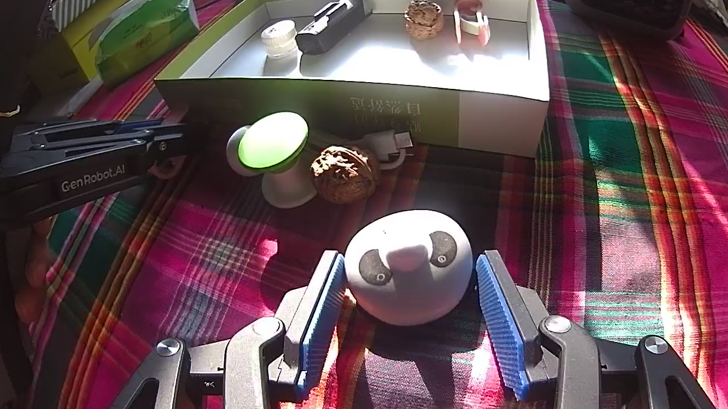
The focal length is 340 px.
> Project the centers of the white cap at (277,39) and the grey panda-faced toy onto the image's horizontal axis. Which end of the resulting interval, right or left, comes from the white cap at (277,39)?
Left
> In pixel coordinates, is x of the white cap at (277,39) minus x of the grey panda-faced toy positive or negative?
Negative
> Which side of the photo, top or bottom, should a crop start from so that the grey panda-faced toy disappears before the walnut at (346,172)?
Bottom
